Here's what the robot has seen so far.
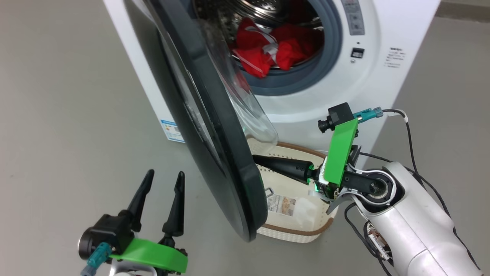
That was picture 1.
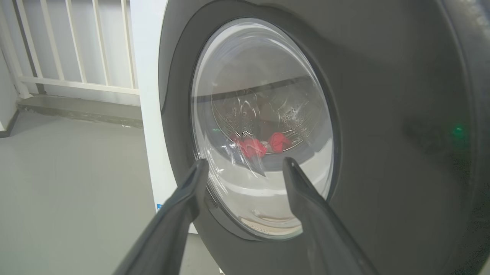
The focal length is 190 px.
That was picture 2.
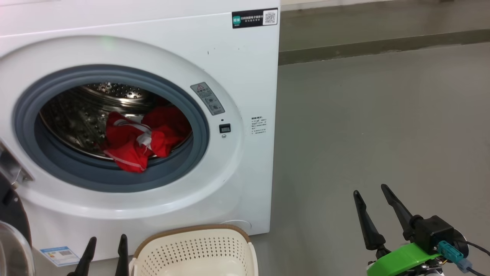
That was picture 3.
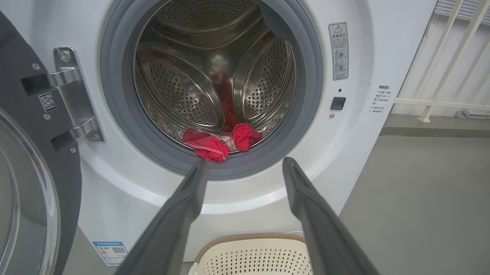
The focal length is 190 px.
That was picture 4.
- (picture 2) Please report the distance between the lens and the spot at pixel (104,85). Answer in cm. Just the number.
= 118
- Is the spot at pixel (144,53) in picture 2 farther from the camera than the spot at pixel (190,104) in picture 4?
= No.
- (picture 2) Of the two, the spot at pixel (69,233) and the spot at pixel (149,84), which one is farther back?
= spot at pixel (69,233)
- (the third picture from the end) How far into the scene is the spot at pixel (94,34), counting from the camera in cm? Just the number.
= 105
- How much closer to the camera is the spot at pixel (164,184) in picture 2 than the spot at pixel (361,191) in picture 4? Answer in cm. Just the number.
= 30
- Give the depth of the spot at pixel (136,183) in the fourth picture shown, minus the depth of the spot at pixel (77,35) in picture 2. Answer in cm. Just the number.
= -69
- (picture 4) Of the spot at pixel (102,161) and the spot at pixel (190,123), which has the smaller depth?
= spot at pixel (102,161)
